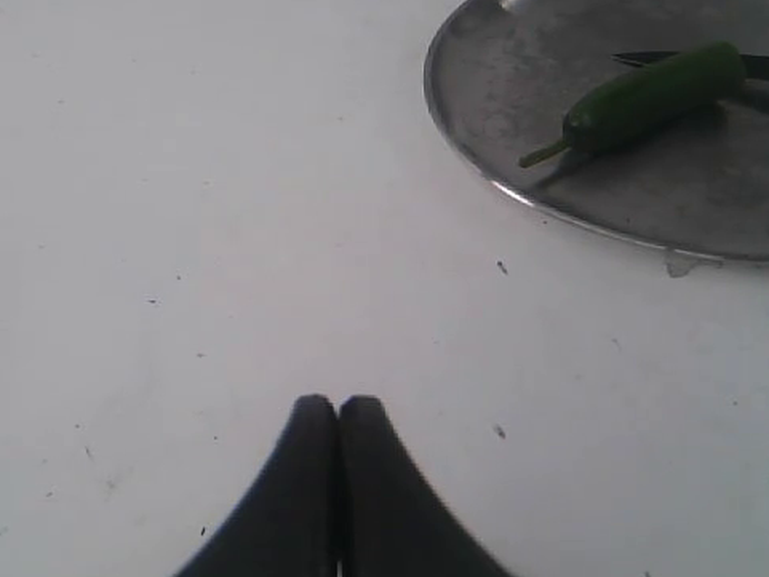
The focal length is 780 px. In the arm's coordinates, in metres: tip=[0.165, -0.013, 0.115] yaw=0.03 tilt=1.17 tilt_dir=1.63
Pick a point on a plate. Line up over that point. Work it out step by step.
Plate: pixel (521, 191)
Going straight down, the gripper lands: below the picture
Gap right in the picture ≈ 0.074 m
Gap up in the picture ≈ 0.193 m
Picture right, in the arm's axes = (cos(yaw), sin(yaw)) = (cos(0.03), sin(0.03)) = (1.000, 0.030)
Picture up, in the arm's axes = (-sin(yaw), cos(yaw)) = (-0.030, 1.000)
Move = gap right * picture right + gap up * picture up = 0.074 * (1.000, 0.030) + 0.193 * (-0.030, 1.000) = (0.068, 0.195) m
Goal = tip + move = (0.165, -0.013) + (0.068, 0.195) = (0.233, 0.182) m
Distance to move = sqrt(0.068^2 + 0.195^2) = 0.207 m
Lined up to begin with (within 0.02 m)? 0.207 >= 0.02, so no
